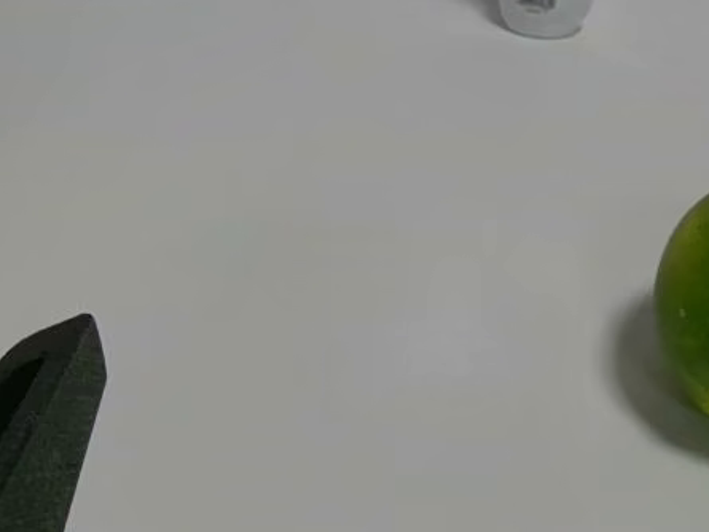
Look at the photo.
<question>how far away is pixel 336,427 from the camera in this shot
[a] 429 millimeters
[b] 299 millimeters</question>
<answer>[b]</answer>
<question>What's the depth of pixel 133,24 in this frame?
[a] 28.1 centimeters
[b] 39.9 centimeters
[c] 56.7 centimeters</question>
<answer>[c]</answer>
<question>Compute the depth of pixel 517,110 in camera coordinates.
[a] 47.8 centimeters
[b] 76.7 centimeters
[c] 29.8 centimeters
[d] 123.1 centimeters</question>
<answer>[a]</answer>
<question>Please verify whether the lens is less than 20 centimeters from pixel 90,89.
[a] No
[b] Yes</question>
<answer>[a]</answer>
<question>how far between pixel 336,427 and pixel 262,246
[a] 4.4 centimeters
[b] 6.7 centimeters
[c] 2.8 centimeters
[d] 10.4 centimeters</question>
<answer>[d]</answer>
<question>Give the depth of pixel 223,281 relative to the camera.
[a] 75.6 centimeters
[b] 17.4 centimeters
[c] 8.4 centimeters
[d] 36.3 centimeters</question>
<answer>[d]</answer>
